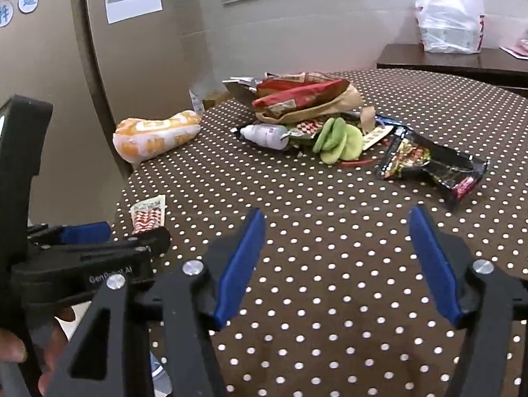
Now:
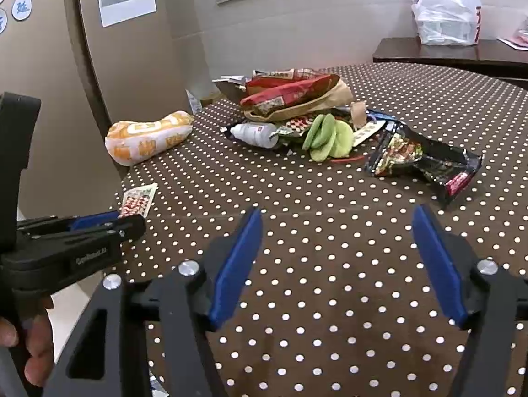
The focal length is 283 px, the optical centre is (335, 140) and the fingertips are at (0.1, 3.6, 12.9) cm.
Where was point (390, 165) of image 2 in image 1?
[400, 169]
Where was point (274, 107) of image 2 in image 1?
[286, 110]
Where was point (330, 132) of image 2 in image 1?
[341, 136]
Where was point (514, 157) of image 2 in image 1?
[516, 163]
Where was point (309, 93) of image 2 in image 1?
[320, 97]
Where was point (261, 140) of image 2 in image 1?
[271, 141]
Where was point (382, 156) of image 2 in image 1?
[391, 159]
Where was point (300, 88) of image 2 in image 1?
[312, 91]
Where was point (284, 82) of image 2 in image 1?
[296, 85]
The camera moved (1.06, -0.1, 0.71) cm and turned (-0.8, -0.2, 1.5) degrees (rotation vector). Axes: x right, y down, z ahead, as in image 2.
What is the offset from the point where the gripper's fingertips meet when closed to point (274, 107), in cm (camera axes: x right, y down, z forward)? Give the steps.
Match in image 1: (286, 110)
Lens distortion: small
Corrected for the turn = (286, 110) rotated by (0.8, 0.2, -1.5) degrees = (286, 107)
Parallax in x = 286 − 274 = 12 px
Pixels from centre = 286 − 335 = -49 px
Depth = (focal length × move right − pixels from centre × move ahead) / parallax = (283 × 1.06 − (-49) × 0.71) / 12 = (299.98 − (-34.79)) / 12 = 334.77 / 12 = 27.9 cm
Right of the camera = (x − centre x) × depth / focal length = (274 − 335) × 27.9 / 283 = -6.0 cm
Down from the camera = (y − centre y) × depth / focal length = (107 − 140) × 27.9 / 283 = -3.3 cm
From the fingertips = (right, down, depth) − fingertips = (-6.0, -3.3, 27.9) − (0.1, 3.6, 12.9) = (-6.1, -6.9, 15.0) cm
Between the fingers? no
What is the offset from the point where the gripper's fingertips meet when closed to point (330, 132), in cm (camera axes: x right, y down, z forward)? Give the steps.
Match in image 1: (341, 136)
Lens distortion: small
Corrected for the turn = (341, 136) rotated by (0.8, 0.2, -1.5) degrees = (342, 132)
Parallax in x = 342 − 330 = 12 px
Pixels from centre = 342 − 335 = 7 px
Depth = (focal length × move right − pixels from centre × move ahead) / parallax = (283 × 1.06 − 7 × 0.71) / 12 = (299.98 − 4.97) / 12 = 295.01 / 12 = 24.6 cm
Right of the camera = (x − centre x) × depth / focal length = (330 − 335) × 24.6 / 283 = -0.4 cm
Down from the camera = (y − centre y) × depth / focal length = (132 − 140) × 24.6 / 283 = -0.7 cm
From the fingertips = (right, down, depth) − fingertips = (-0.4, -0.7, 24.6) − (0.1, 3.6, 12.9) = (-0.5, -4.3, 11.7) cm
Between the fingers? no
